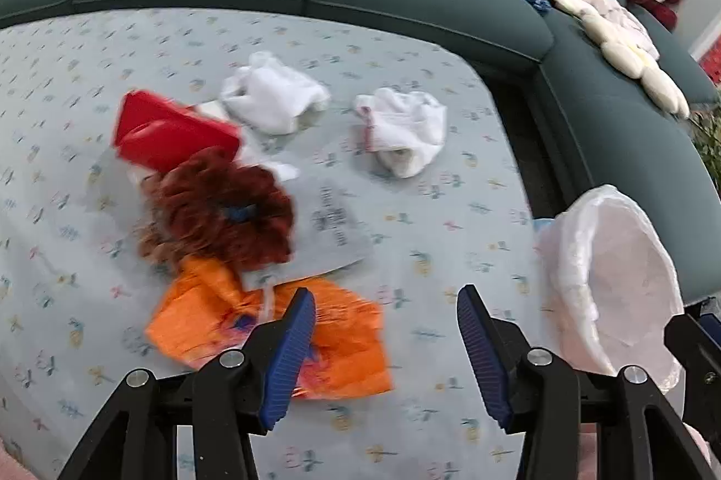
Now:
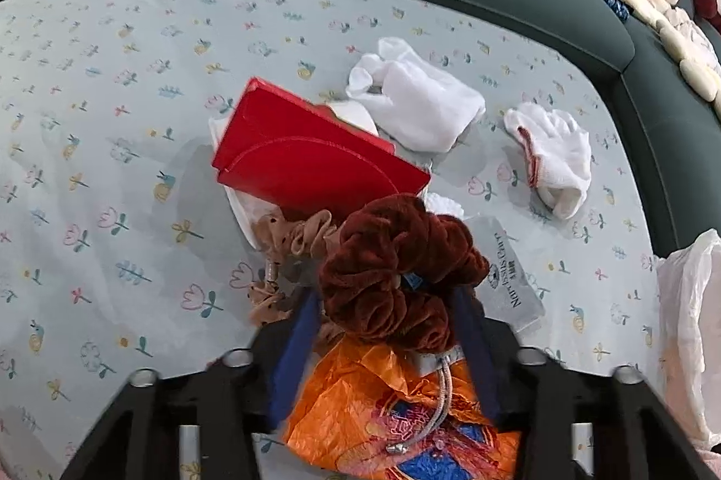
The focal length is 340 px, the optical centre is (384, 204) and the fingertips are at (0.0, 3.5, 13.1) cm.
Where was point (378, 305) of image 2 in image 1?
[188, 217]
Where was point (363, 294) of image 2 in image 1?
[178, 210]
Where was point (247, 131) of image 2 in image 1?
[128, 123]
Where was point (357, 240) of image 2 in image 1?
[177, 176]
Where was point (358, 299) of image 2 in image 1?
[176, 214]
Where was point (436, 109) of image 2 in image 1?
[279, 99]
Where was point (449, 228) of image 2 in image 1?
[246, 169]
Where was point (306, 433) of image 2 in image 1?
[160, 330]
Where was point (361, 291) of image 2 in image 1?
[176, 207]
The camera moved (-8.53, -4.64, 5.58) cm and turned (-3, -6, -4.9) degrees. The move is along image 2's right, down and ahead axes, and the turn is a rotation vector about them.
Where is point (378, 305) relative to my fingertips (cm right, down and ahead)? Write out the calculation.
In image 1: (188, 217)
Lens distortion: too large to triangulate
Estimated depth ≈ 11.6 cm
Right of the camera = (x - centre x) * depth / focal length = (378 - 384) * 11.6 / 340 = -0.2 cm
Down from the camera = (y - centre y) * depth / focal length = (305 - 204) * 11.6 / 340 = 3.4 cm
From the fingertips = (right, down, depth) - fingertips = (-0.2, 3.4, 11.6) - (0.0, 3.5, 13.1) = (-0.2, -0.1, -1.5) cm
Would the fingertips close on that exact spot? yes
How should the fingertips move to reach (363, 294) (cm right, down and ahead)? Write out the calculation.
In image 1: (178, 210)
Lens distortion: too large to triangulate
Estimated depth ≈ 11.7 cm
Right of the camera = (x - centre x) * depth / focal length = (363 - 384) * 11.7 / 340 = -0.7 cm
Down from the camera = (y - centre y) * depth / focal length = (294 - 204) * 11.7 / 340 = 3.1 cm
From the fingertips = (right, down, depth) - fingertips = (-0.7, 3.1, 11.7) - (0.0, 3.5, 13.1) = (-0.7, -0.4, -1.4) cm
Would the fingertips close on that exact spot? yes
